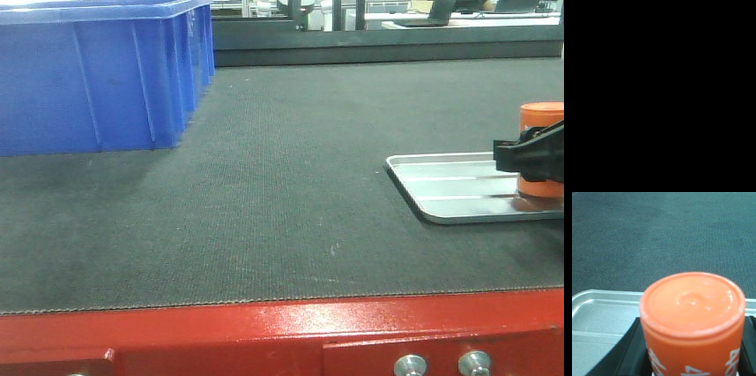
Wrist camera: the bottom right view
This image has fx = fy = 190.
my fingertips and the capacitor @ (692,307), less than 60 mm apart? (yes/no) yes
